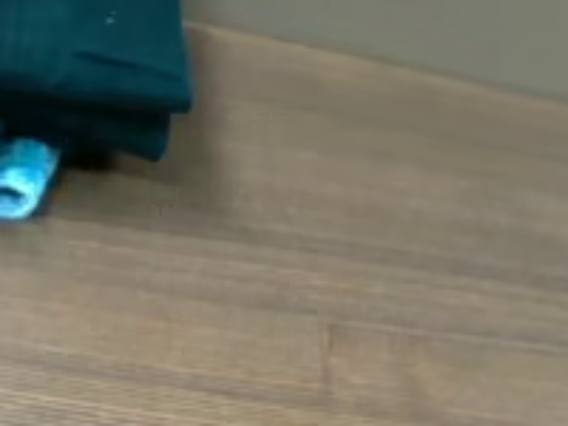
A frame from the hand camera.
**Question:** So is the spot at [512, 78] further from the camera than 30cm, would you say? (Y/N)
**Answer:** Y

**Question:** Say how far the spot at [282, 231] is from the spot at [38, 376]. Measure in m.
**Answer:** 0.146m

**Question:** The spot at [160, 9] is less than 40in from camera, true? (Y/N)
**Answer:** Y

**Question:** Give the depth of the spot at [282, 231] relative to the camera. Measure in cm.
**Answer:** 44.0cm

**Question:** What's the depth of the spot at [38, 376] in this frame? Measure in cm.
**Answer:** 33.3cm

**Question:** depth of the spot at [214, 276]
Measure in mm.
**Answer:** 400mm

